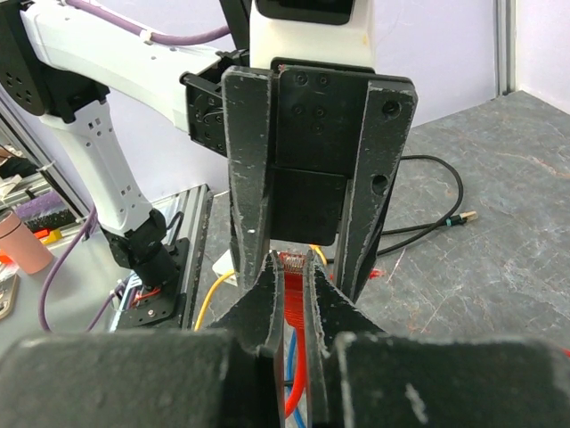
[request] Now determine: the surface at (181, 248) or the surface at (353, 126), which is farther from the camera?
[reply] the surface at (181, 248)
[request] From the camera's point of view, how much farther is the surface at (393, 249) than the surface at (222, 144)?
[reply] 24.2 cm
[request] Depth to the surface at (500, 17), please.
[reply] 75.5 cm
